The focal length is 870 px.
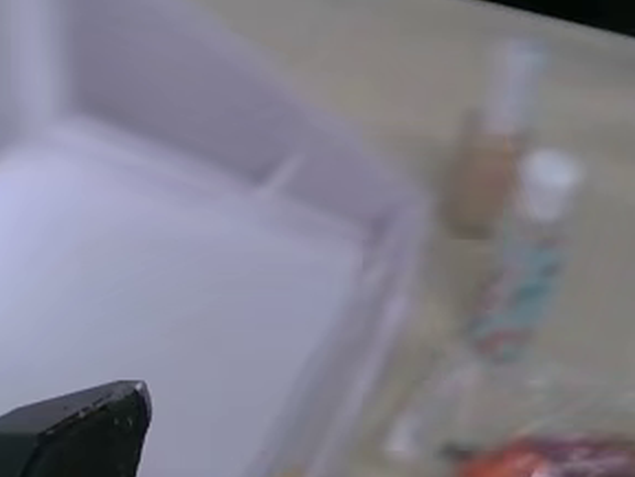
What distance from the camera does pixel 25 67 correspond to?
0.273m

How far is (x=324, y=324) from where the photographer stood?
0.793 ft

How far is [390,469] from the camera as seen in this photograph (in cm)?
35.0

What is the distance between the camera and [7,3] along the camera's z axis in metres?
0.261

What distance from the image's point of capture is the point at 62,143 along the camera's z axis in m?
0.285

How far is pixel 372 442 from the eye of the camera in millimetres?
361

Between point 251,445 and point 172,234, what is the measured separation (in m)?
0.085

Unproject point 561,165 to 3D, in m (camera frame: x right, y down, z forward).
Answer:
(0.100, -0.030, 0.358)

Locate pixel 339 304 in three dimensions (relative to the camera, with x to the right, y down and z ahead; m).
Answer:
(0.006, 0.019, 0.249)

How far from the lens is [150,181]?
11.15 inches

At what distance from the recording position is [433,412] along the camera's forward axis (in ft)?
1.241

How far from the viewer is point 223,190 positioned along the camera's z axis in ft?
0.931

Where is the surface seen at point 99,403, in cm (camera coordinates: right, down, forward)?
(-2.2, 1.6, 8.6)
